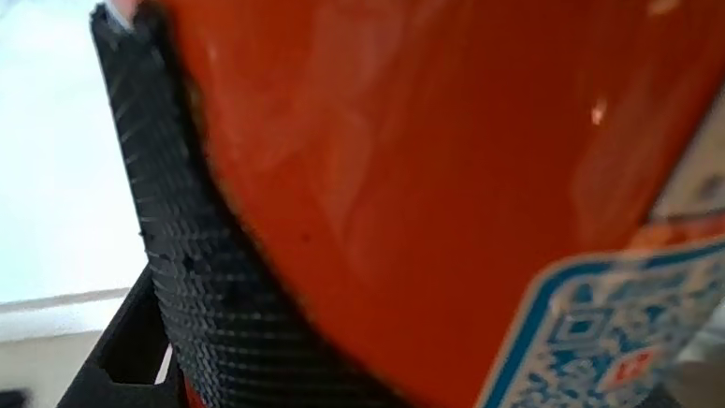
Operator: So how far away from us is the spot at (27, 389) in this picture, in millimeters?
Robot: Approximately 478 millimeters.
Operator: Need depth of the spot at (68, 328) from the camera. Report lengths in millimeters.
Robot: Its depth is about 515 millimeters.
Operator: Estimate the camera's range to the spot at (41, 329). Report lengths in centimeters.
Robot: Roughly 50.7 centimeters from the viewpoint.
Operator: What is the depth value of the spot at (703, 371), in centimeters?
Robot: About 53.3 centimeters from the camera.
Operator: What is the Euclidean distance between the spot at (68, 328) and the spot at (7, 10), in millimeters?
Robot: Roughly 305 millimeters.
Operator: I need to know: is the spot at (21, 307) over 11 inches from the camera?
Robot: yep
